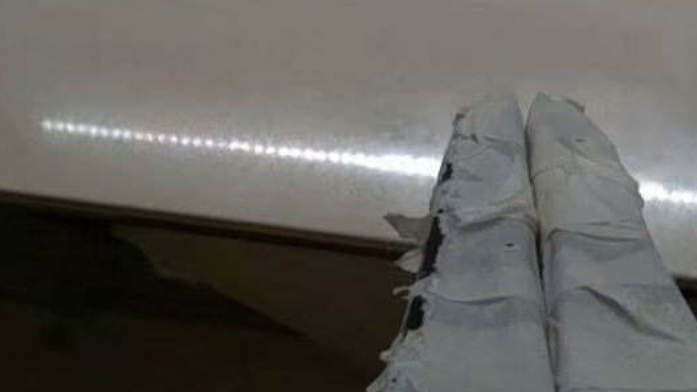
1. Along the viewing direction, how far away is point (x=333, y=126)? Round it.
12 inches
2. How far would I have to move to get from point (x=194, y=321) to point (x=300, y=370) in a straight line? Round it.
7 inches
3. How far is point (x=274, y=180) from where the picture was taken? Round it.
12 inches
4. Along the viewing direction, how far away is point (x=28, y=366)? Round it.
43 inches
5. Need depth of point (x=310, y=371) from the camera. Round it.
48 inches
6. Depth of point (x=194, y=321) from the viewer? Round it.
46 inches
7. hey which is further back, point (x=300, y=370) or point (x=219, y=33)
point (x=300, y=370)
